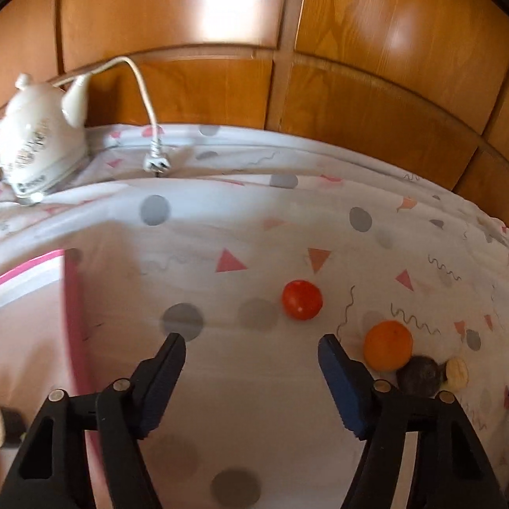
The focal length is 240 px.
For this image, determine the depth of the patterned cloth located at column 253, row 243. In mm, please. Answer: 216
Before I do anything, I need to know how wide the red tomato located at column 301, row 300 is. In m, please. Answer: 0.031
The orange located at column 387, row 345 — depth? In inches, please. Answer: 5.7
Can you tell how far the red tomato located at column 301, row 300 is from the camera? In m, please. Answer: 0.166
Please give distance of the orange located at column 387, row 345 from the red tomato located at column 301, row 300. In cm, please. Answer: 7.1
